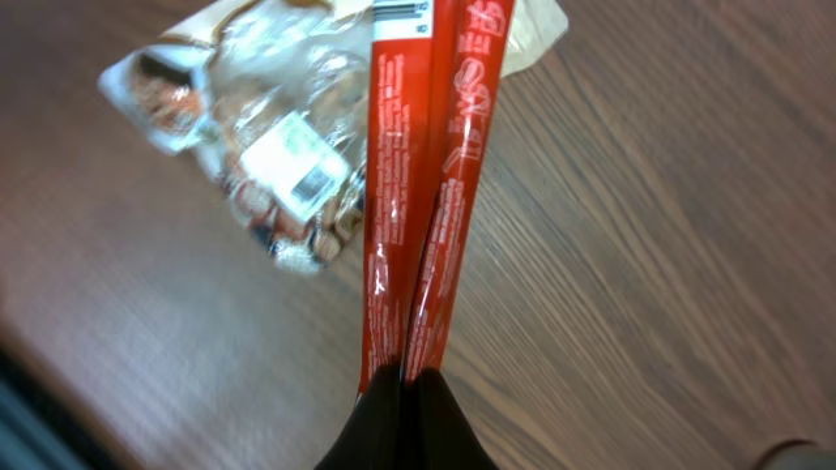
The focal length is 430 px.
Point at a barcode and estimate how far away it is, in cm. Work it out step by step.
Pixel: (318, 180)
Edge pixels: (298, 200), (324, 173)
Size in the image = sqrt((324 - 298)**2 + (200 - 173)**2) = 37 px
True size ~ 2.1 cm
Depth = focal length * true size / size in the image = 430 * 2.1 / 37 = 24.4 cm
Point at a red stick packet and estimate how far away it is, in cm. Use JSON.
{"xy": [486, 18], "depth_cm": 7.9}
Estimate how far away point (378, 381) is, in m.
0.082
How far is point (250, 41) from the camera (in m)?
0.236
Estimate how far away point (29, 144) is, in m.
0.250
